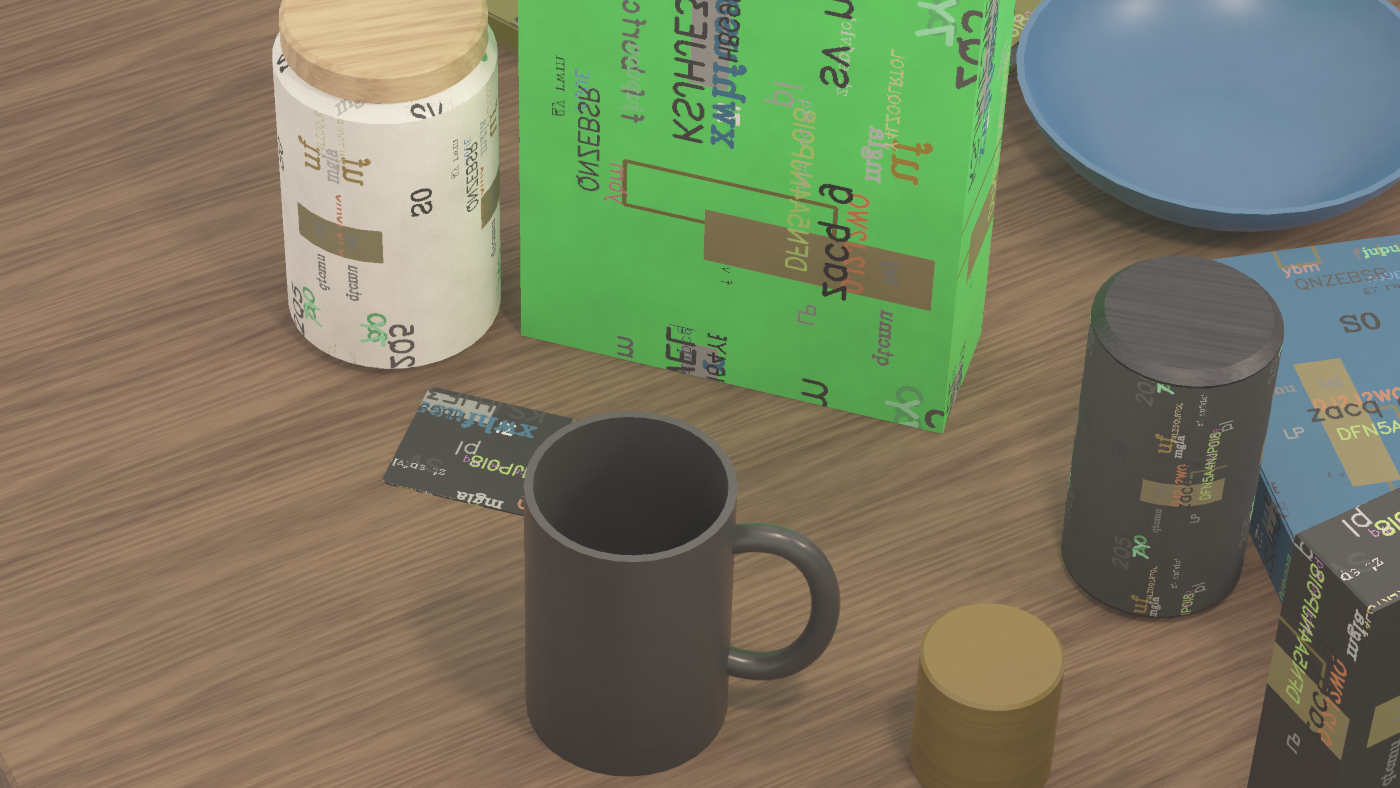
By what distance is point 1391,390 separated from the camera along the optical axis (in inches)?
55.22

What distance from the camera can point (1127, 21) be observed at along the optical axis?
1581 mm

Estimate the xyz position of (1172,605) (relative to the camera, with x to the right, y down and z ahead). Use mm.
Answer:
(168, 75, 1350)

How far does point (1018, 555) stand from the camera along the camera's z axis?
4.530 ft

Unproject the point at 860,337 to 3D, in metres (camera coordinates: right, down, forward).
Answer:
(0.059, -0.021, 1.405)

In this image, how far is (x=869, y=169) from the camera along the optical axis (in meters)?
1.349

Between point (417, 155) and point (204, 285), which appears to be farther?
point (204, 285)

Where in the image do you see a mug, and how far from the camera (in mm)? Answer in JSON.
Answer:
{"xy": [646, 618], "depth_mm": 1246}

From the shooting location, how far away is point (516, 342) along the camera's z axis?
4.778 feet

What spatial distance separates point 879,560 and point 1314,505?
15.7 centimetres

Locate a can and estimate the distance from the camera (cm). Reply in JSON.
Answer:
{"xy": [1170, 435], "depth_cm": 129.2}

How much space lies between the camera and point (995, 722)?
1259 millimetres

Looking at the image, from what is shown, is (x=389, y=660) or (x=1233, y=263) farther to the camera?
(x=1233, y=263)

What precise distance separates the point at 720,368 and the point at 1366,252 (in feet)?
0.831

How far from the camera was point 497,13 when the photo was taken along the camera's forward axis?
1.580 m

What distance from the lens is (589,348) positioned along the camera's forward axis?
4.763 ft

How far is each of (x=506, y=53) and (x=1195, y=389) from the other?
16.52 inches

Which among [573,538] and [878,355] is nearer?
[573,538]

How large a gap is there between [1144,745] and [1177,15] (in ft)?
1.288
